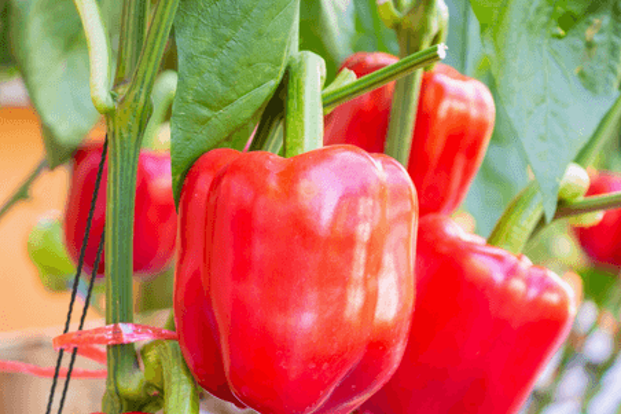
Work out how long the pepper stem at pixel (304,103) is.
1. 0.07 m
2. 0.04 m
3. 0.31 m
4. 0.15 m
2. 0.04 m
Looking at this photo, what's the depth of the red bell pepper at pixel (309,278)?
1. 0.36 m
2. 0.67 m
1. 0.36 m
